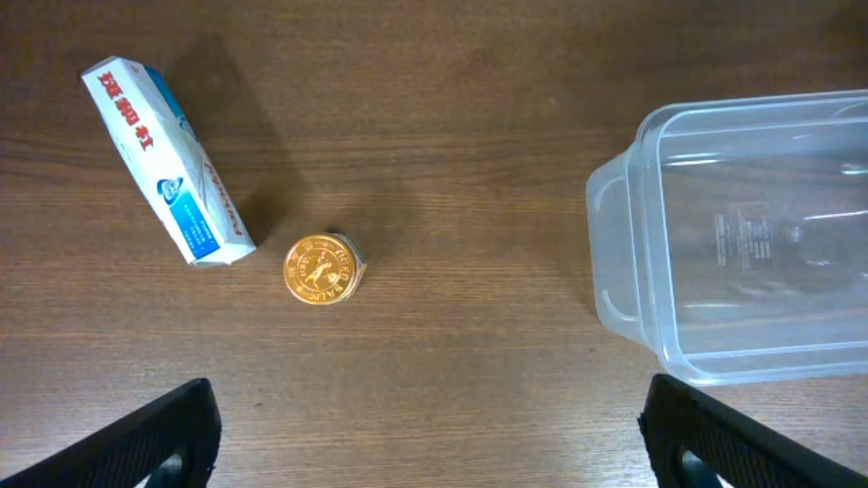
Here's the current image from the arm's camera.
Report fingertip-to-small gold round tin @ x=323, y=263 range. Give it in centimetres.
15.6 cm

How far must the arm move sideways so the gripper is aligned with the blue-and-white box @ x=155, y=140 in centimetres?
left 15.4 cm

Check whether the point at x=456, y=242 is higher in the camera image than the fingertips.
yes

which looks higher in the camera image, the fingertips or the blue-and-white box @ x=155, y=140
the blue-and-white box @ x=155, y=140

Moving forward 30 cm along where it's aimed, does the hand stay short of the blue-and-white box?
no

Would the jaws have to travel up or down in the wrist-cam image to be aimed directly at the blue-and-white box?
up

